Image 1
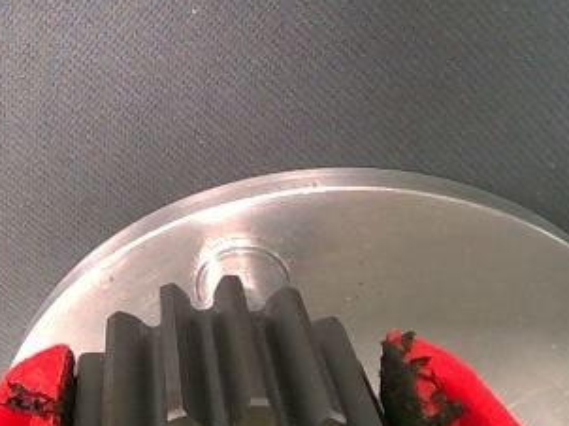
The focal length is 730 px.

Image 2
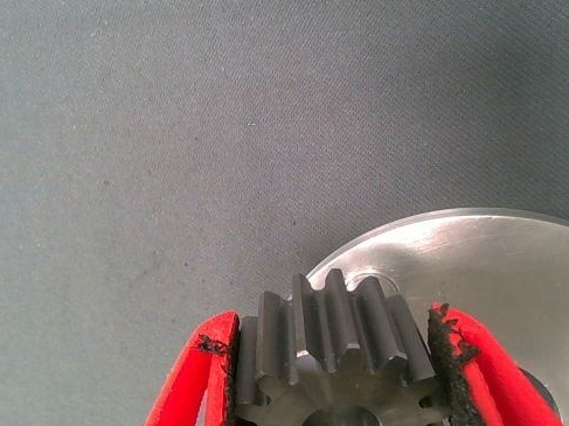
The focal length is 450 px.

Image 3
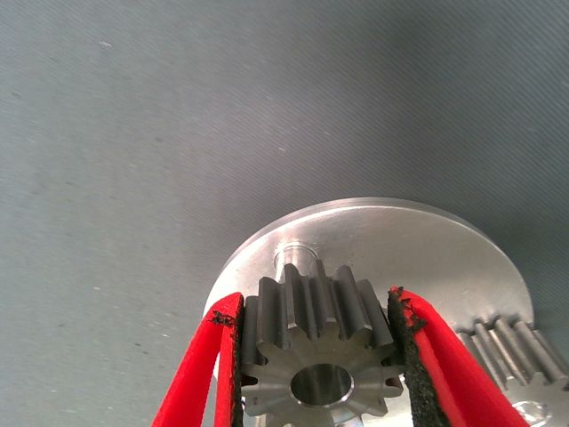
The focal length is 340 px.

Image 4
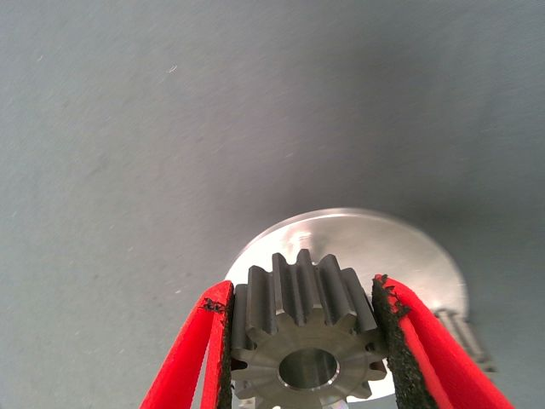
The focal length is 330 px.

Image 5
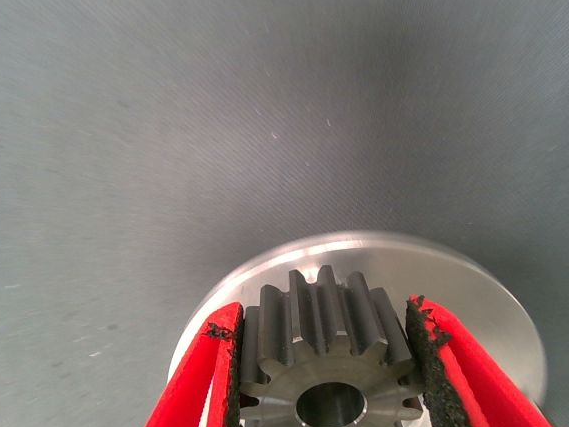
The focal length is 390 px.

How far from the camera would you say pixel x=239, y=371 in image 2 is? 8.4 cm
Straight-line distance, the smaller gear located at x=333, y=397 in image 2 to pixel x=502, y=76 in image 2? 9.2 cm
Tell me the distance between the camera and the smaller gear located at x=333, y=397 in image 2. 8.0 cm
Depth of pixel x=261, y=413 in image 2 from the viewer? 8.0 cm
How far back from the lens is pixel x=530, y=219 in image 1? 13.0 cm
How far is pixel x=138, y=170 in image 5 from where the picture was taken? 11.1 cm
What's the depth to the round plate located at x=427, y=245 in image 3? 12.5 cm
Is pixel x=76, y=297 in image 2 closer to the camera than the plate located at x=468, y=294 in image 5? no
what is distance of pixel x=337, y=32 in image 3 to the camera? 10.1 cm
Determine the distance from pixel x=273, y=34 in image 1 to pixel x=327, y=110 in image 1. 1.6 cm
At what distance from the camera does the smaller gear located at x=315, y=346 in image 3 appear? 7.9 cm
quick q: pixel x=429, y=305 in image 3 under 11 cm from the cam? yes
